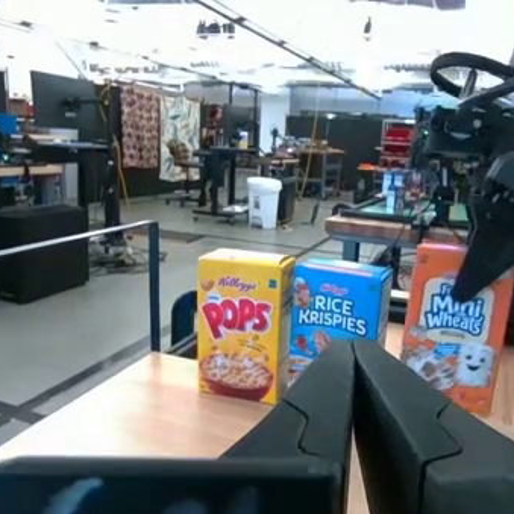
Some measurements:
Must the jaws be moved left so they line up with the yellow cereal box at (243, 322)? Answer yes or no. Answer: Yes
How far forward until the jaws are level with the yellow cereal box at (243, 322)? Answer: 26.7 cm
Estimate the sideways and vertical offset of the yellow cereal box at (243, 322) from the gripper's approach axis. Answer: 6.6 cm to the left, then 11.5 cm down
